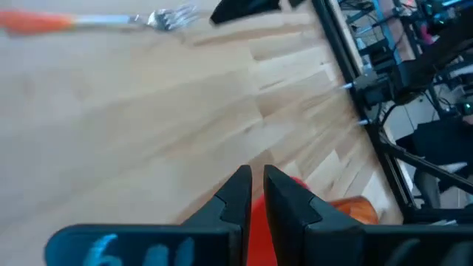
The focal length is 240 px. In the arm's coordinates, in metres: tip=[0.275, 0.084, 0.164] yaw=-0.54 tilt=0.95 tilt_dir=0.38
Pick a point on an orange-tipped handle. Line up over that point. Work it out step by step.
Orange-tipped handle: pixel (22, 22)
Where the gripper would land: (134, 202)
Gap right in the picture: about -0.121 m
Gap up in the picture: about 0.149 m
Picture right, in the arm's axes = (cos(yaw), sin(yaw)) = (cos(-0.54), sin(-0.54)) = (0.858, -0.514)
Picture up, in the arm's axes = (-sin(yaw), cos(yaw)) = (0.514, 0.858)
Move = gap right * picture right + gap up * picture up = -0.121 * (0.858, -0.514) + 0.149 * (0.514, 0.858) = (-0.027, 0.190) m
Goal = tip + move = (0.275, 0.084) + (-0.027, 0.190) = (0.248, 0.274) m
Distance to move = sqrt((-0.027)^2 + 0.190^2) = 0.192 m
Lined up before moving (within 0.02 m)? 0.192 >= 0.02, so no
